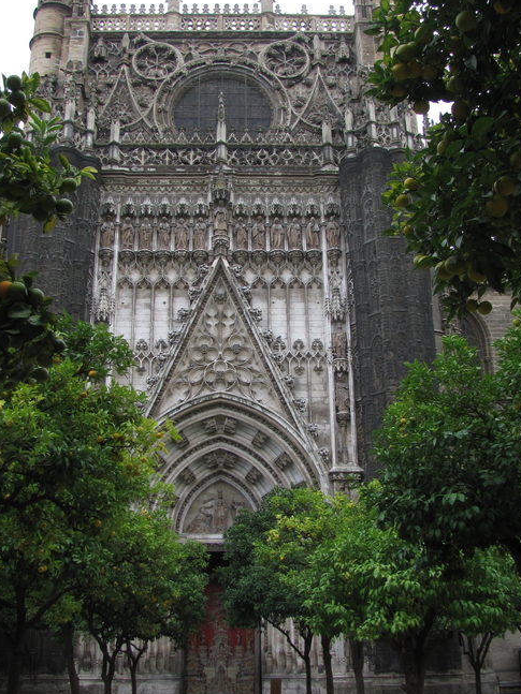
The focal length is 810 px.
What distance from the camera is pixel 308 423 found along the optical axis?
25420mm

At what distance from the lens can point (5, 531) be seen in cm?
980

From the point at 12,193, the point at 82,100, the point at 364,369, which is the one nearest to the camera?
the point at 12,193

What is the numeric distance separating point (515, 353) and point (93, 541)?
6063 millimetres

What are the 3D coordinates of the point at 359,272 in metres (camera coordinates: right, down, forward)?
(3.22, -2.42, 26.30)

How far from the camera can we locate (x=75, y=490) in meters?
9.44

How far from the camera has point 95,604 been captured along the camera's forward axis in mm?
16434

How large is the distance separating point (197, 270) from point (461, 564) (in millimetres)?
19174

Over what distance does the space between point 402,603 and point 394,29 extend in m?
8.32

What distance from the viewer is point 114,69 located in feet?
106

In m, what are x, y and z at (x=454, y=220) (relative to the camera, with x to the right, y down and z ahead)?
(0.92, -0.60, 3.84)

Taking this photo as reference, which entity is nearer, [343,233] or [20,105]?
[20,105]

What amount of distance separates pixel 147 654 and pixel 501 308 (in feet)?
54.3

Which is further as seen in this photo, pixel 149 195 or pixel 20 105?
pixel 149 195

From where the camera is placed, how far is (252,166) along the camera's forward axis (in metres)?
29.1

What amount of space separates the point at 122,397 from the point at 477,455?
4742 mm

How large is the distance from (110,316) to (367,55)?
1461 cm

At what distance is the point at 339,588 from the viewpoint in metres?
12.9

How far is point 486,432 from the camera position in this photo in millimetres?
9735

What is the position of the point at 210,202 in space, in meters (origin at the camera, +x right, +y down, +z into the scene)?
(-1.78, -5.10, 28.30)

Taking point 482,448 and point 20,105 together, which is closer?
point 20,105

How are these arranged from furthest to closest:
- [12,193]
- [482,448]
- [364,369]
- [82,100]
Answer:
[82,100]
[364,369]
[482,448]
[12,193]

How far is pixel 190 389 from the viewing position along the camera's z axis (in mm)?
25793
